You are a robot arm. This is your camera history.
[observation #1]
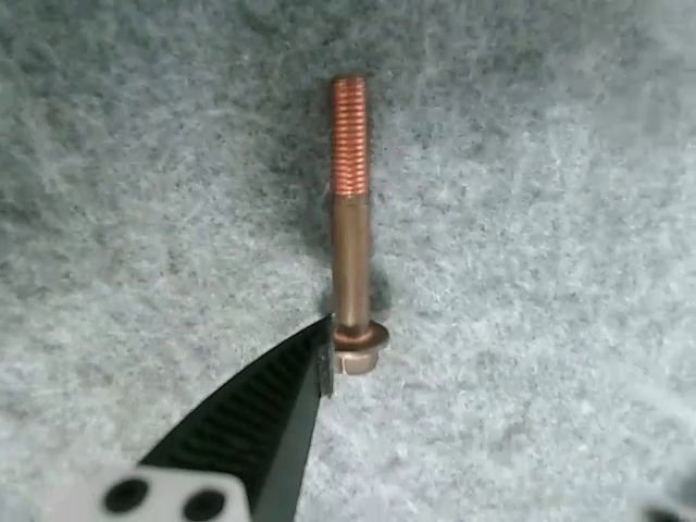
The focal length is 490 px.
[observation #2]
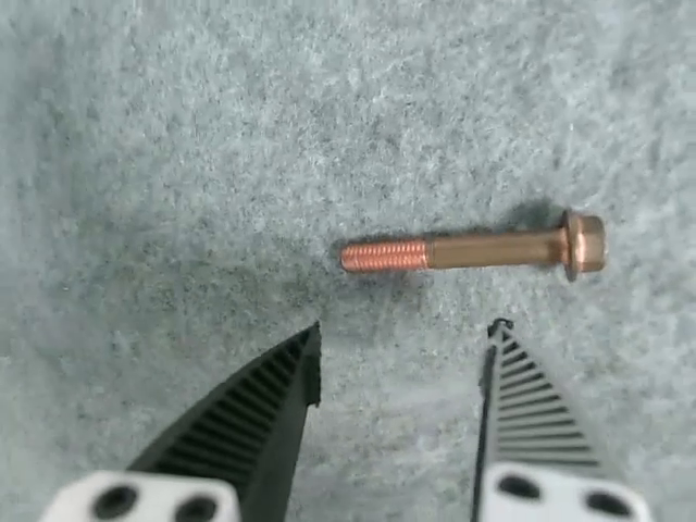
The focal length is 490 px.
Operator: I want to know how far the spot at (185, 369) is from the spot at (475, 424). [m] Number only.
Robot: 0.105
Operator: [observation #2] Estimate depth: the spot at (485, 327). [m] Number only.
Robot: 0.152
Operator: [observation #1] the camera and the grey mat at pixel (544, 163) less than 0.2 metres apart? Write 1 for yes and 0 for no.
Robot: 1
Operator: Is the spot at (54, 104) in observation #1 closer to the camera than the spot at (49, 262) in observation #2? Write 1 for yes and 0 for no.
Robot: 1
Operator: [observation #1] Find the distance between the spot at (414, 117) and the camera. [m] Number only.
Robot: 0.122
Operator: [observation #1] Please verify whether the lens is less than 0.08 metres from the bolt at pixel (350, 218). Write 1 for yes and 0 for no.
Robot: 0
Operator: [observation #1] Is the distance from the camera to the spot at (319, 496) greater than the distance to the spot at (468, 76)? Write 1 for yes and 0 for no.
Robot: 1
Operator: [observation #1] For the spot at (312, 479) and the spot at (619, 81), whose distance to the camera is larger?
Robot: spot at (312, 479)
